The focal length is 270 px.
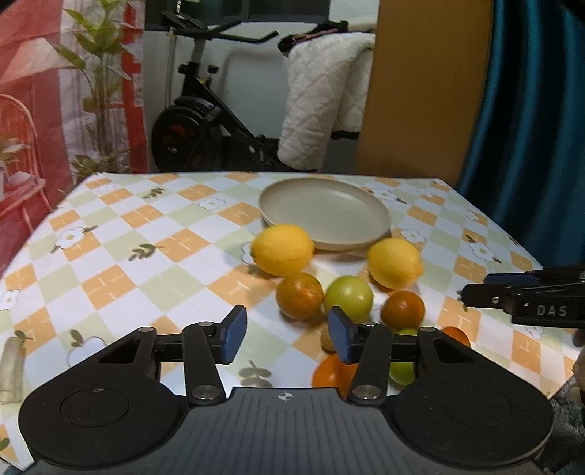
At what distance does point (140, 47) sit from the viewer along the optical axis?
29.48 inches

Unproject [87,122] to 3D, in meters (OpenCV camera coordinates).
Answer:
(-0.696, -0.438, 0.697)

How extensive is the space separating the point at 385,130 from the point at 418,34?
11.81 inches

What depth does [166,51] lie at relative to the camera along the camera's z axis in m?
1.177

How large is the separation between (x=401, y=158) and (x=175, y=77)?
1.367 m

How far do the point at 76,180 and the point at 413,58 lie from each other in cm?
112.2

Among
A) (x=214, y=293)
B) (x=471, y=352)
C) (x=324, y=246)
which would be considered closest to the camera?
(x=471, y=352)

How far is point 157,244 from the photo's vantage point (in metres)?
0.329

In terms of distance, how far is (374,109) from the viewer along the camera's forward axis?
640mm

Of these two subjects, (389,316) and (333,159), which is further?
(333,159)

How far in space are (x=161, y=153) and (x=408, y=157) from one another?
1.210 m

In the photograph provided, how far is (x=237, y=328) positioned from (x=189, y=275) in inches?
7.46

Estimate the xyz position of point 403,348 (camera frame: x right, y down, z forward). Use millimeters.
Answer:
(45, 38, 92)

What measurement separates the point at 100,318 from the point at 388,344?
266mm

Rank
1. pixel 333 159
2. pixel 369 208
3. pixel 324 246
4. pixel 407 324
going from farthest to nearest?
pixel 333 159
pixel 369 208
pixel 324 246
pixel 407 324

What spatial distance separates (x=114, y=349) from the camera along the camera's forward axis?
7.6cm

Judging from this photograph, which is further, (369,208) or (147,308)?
(369,208)

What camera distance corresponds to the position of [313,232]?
0.370 m

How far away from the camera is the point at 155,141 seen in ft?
4.198

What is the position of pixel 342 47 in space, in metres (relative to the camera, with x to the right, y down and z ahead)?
(0.180, -0.636, 0.684)

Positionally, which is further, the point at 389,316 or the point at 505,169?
the point at 505,169

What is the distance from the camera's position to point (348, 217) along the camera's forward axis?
412mm

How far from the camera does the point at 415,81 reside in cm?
55.2
